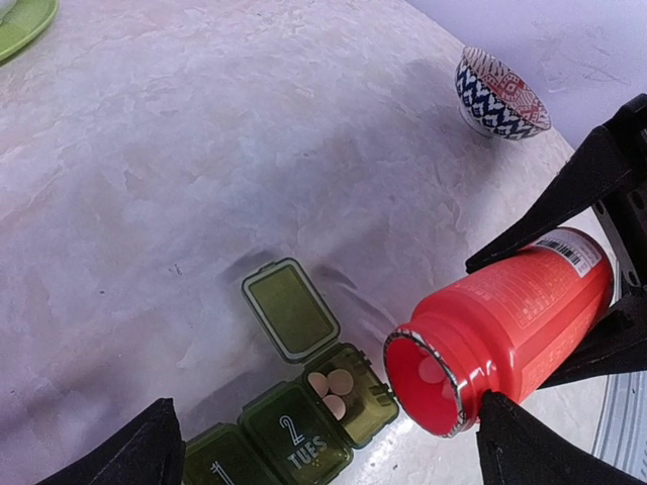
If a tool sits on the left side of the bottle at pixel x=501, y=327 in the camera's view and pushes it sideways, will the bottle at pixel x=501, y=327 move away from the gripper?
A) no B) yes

B

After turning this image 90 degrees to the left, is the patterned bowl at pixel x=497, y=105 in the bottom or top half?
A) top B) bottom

A

